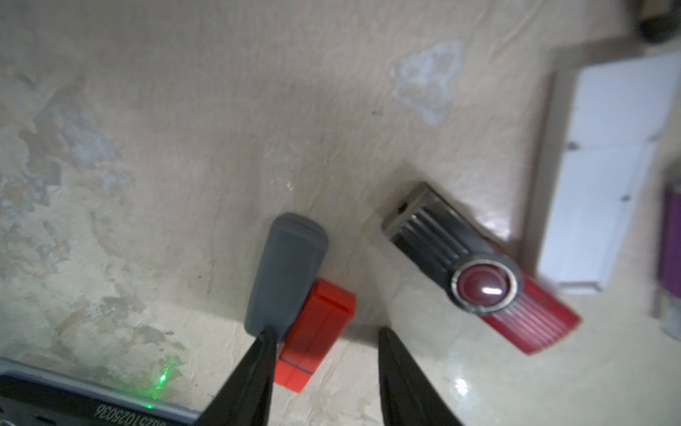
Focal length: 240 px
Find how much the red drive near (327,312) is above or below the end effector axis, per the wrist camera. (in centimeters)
2.4 centimeters up
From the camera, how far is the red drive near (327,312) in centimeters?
About 7.9 centimeters
